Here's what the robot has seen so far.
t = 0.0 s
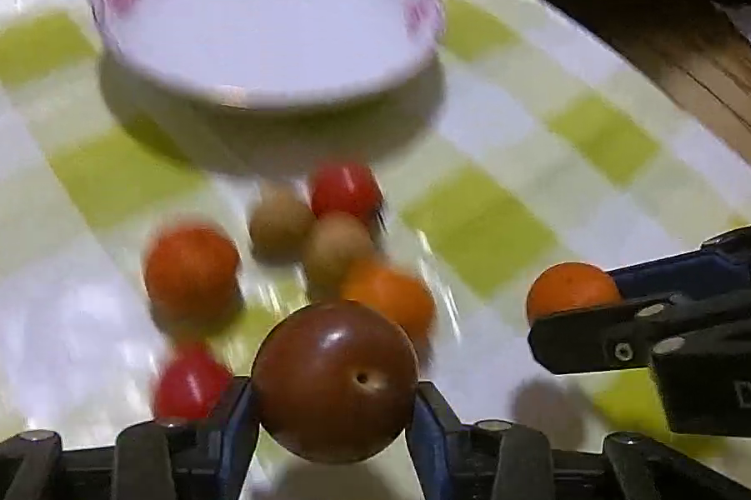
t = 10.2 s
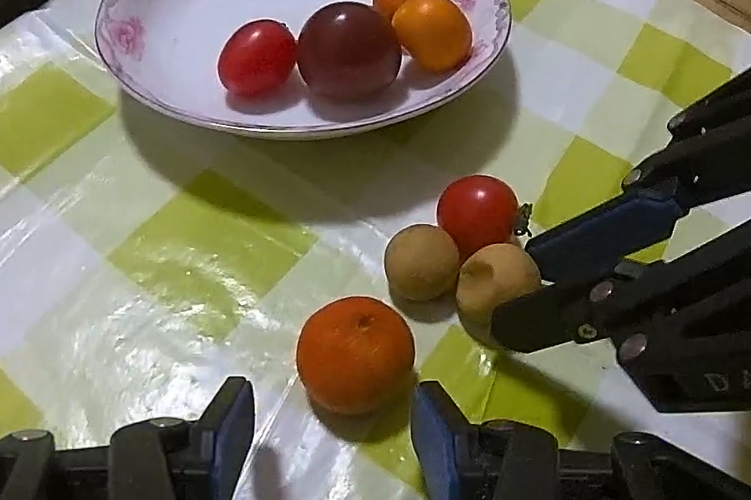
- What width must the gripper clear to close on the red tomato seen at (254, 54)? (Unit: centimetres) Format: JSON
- {"answer_cm": 3.1}
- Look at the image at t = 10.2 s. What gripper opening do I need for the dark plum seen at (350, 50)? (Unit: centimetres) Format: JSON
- {"answer_cm": 4.1}
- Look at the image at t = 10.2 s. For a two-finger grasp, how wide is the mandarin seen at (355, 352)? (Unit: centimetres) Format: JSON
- {"answer_cm": 3.4}
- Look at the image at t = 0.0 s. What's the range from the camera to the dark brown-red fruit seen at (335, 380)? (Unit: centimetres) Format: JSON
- {"answer_cm": 13.1}
